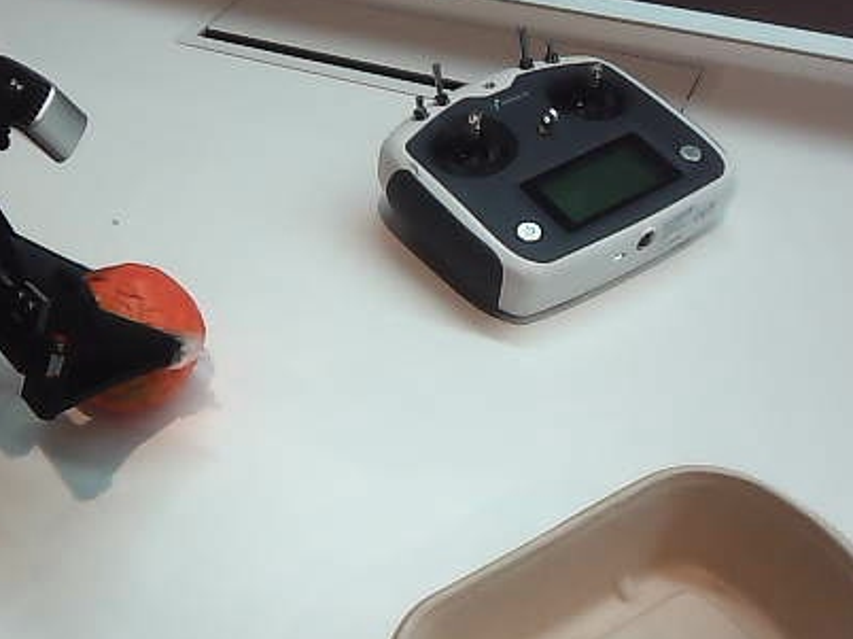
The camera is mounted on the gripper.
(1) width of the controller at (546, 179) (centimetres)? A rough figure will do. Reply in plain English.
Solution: I'd put it at 16 centimetres.
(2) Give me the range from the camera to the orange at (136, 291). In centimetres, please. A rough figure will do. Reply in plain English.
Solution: That's 46 centimetres.
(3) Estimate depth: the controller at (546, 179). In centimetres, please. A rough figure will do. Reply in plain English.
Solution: Roughly 54 centimetres from the viewpoint.
